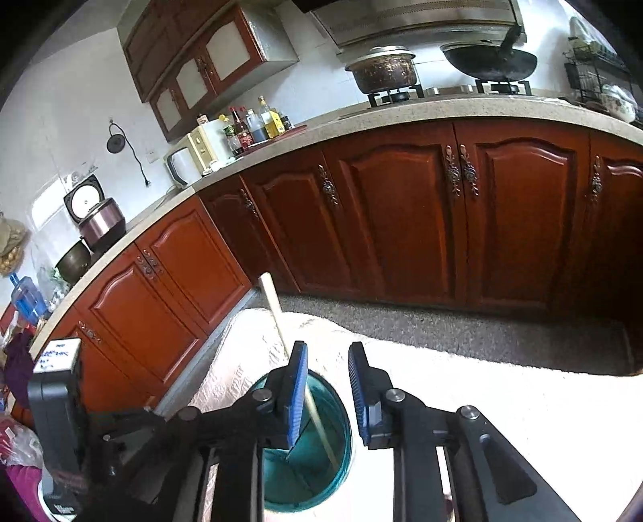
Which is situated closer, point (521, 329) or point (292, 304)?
point (521, 329)

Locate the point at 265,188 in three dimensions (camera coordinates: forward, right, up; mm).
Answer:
(899, -238, 371)

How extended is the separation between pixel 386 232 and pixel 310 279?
1.625ft

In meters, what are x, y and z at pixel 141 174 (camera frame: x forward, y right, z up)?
(1.211, -1.251, 0.737)

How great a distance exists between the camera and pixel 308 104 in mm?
1070

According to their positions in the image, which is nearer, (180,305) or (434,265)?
(434,265)

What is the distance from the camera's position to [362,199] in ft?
2.47

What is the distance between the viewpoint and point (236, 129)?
1.06 meters

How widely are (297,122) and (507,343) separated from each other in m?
1.48

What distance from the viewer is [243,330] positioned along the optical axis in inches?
15.99

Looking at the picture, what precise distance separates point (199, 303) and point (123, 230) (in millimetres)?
577

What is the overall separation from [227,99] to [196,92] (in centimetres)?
21.4

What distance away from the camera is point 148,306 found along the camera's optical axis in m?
0.95

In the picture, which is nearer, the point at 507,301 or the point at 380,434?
the point at 380,434

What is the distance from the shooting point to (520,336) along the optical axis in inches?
28.10

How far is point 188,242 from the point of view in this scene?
111.2 centimetres

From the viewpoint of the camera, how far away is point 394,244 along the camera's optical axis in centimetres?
81.6

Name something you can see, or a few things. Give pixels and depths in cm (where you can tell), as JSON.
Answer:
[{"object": "holder", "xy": [322, 462]}, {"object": "floor", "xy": [442, 325], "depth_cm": 91.3}, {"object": "chopstick", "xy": [277, 313]}]
